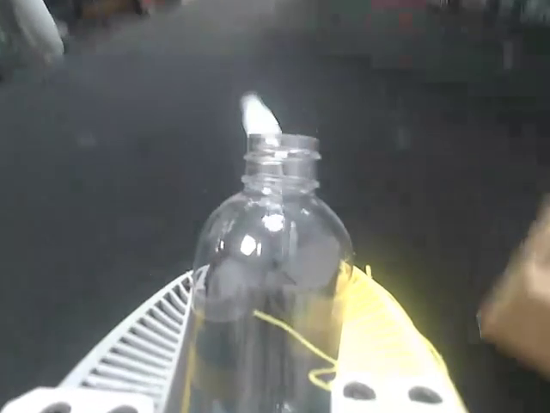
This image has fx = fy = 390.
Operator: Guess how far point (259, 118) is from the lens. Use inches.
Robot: 11.3 in or so.
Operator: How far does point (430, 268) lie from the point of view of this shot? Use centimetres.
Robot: I'd say 20.6 cm.
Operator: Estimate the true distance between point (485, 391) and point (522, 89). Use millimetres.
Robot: roughly 226 mm
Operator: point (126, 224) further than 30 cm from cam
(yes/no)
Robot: No.
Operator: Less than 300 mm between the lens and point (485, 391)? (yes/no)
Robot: Yes.
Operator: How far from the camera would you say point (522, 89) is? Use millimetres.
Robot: 290 mm, roughly.
